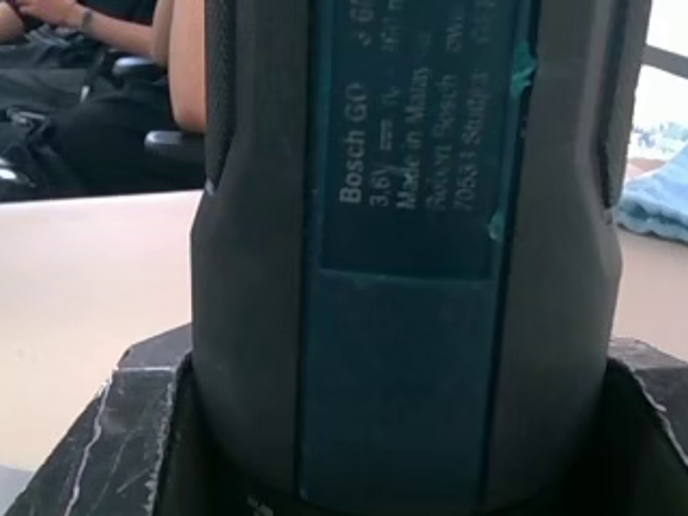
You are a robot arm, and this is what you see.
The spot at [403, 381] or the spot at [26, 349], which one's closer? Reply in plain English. The nearer one is the spot at [403, 381].
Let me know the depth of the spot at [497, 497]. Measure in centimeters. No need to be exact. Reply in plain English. I'd say 7 centimetres.
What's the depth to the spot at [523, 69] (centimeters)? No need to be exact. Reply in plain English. Its depth is about 6 centimetres.
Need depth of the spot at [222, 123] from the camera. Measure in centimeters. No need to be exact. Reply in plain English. Approximately 6 centimetres.
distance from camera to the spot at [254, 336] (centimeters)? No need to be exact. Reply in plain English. I'd say 7 centimetres.
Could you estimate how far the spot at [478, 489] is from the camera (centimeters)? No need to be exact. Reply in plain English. That's 7 centimetres.
